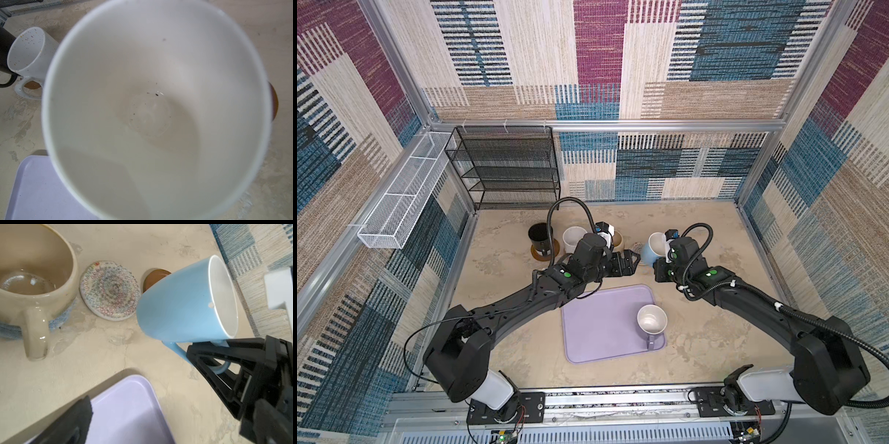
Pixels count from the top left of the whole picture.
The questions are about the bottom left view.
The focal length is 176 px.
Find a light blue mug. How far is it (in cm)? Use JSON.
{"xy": [181, 304], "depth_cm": 16.8}
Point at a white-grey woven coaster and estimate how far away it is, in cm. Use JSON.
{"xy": [109, 290], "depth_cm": 30.4}
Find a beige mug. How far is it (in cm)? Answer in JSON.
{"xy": [15, 266], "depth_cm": 21.5}
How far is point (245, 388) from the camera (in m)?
0.162
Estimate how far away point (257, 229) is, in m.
0.584
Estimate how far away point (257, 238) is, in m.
0.590
